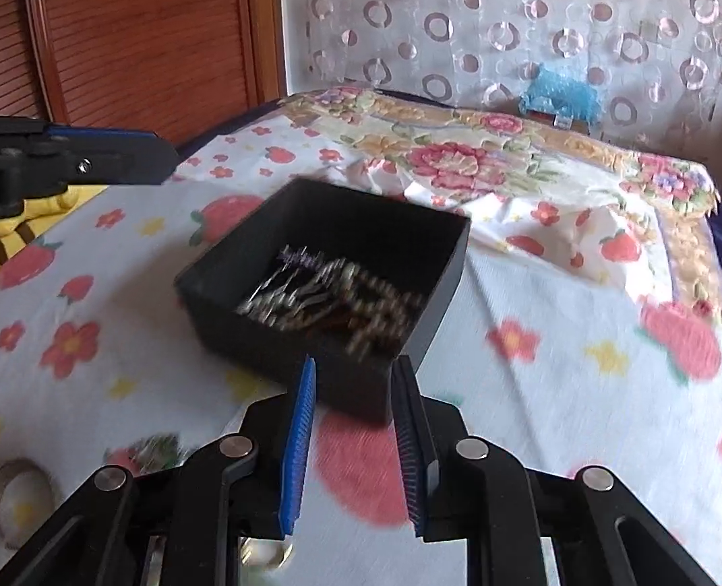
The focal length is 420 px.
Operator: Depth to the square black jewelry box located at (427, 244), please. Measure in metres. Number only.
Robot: 0.26
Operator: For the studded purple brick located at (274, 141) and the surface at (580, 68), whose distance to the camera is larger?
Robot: can't see any studded purple brick
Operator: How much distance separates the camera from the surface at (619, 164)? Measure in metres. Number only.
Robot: 1.02
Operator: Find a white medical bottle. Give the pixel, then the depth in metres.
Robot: not in frame
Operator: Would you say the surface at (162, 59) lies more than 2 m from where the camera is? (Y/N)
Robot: N
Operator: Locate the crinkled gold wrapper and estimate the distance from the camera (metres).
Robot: no crinkled gold wrapper visible
